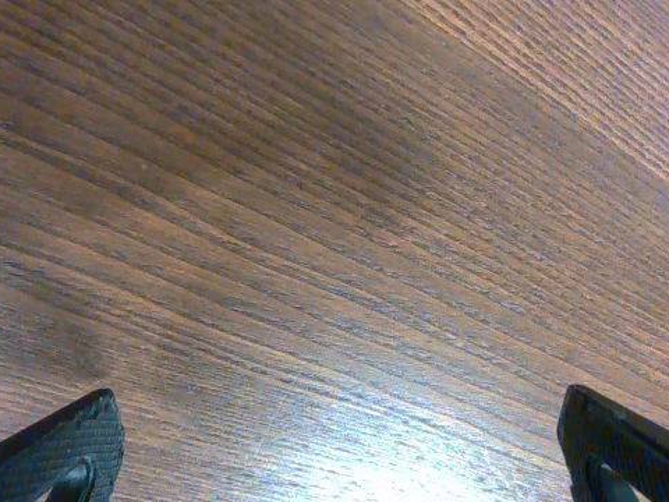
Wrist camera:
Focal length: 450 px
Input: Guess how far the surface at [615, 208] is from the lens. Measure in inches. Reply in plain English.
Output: Looks like 5.7 inches.
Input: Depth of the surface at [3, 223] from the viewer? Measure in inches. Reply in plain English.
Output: 3.9 inches from the camera.
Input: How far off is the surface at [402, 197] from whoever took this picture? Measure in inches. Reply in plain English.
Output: It's roughly 4.9 inches from the lens.
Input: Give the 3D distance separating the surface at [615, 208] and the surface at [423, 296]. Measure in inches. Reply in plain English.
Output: That's roughly 2.9 inches.
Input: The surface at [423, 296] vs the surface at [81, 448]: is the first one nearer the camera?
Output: No.
